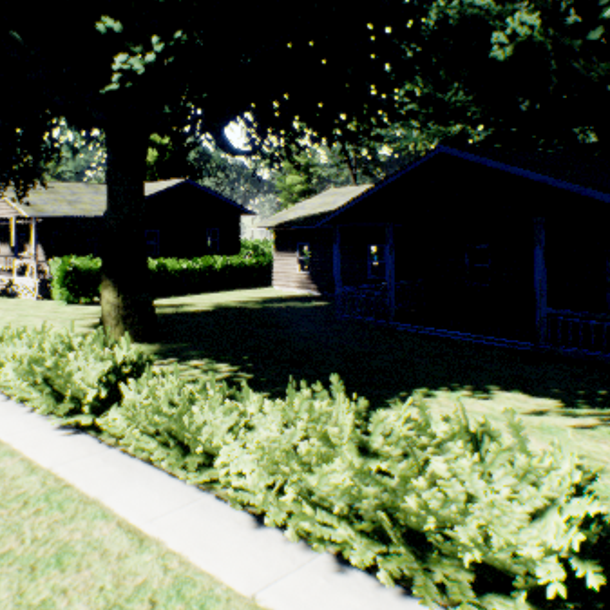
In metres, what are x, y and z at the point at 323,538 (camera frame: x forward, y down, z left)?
(6.28, 2.31, -0.11)

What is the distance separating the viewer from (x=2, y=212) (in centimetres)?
3028

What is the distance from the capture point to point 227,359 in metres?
15.7

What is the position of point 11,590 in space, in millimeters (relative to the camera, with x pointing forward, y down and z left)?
(5381, 2689, 2788)

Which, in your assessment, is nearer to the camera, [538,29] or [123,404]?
[123,404]

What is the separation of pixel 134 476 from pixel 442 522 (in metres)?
4.18

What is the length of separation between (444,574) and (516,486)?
112 centimetres

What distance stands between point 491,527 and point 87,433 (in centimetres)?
649

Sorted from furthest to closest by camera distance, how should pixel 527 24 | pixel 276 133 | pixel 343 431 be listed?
pixel 527 24 → pixel 276 133 → pixel 343 431

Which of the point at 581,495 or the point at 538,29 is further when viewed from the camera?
the point at 538,29

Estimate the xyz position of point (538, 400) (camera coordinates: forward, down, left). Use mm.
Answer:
(12577, 1756, -4344)

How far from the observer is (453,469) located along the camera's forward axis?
19.7 feet

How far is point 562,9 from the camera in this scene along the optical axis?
29.1 m

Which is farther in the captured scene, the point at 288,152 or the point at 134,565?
the point at 288,152

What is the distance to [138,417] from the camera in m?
8.70

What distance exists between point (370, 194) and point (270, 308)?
772cm

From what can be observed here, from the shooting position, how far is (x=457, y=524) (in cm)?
575

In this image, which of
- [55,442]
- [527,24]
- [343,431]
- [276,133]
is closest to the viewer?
[343,431]

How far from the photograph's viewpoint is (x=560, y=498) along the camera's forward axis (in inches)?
221

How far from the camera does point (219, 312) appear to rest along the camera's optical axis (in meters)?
24.4

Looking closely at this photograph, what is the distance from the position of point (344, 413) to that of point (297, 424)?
62 centimetres

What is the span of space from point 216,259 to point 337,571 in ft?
93.5

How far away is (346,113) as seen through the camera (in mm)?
17450
